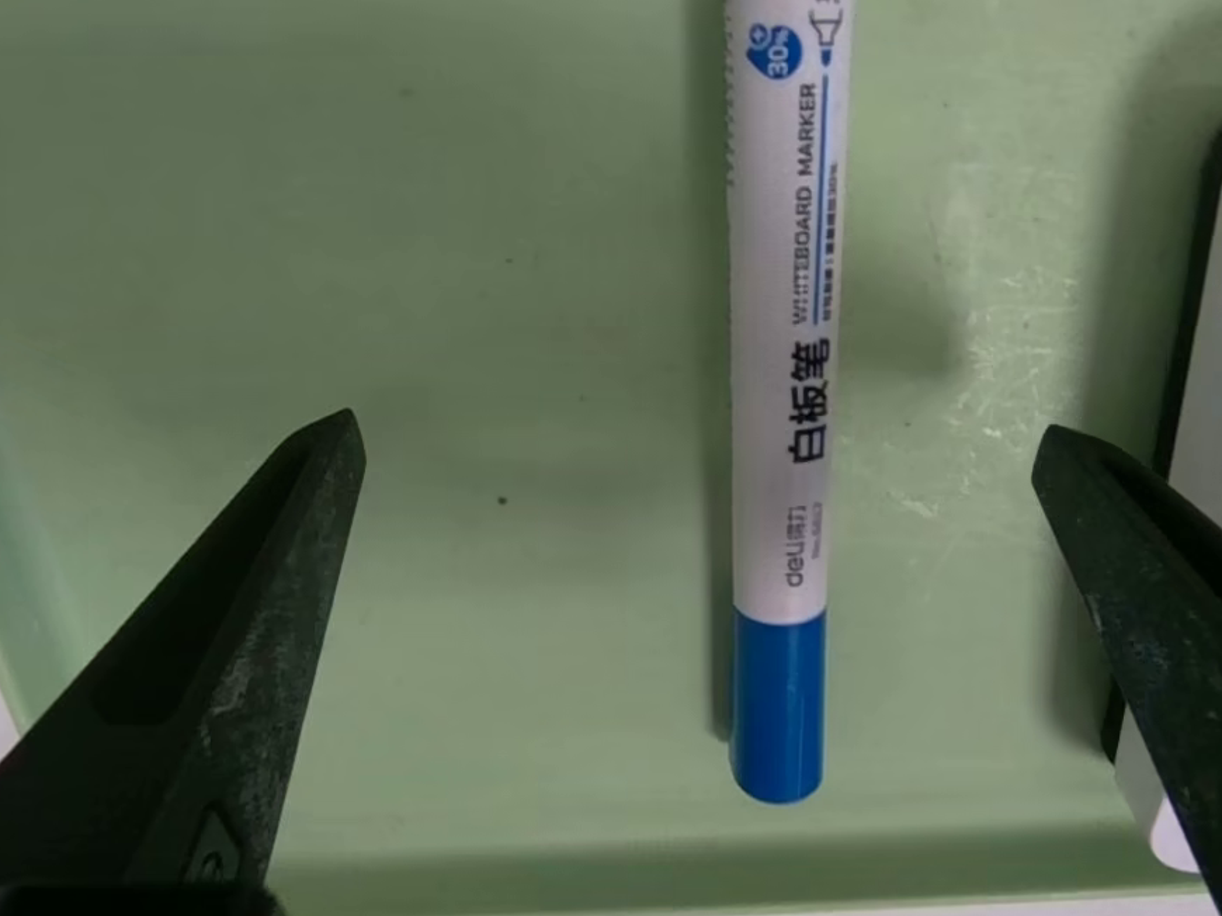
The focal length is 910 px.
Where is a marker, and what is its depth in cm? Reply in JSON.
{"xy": [774, 610], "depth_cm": 14.5}
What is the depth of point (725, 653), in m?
0.17
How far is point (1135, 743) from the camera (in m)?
0.15
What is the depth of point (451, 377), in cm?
14.4
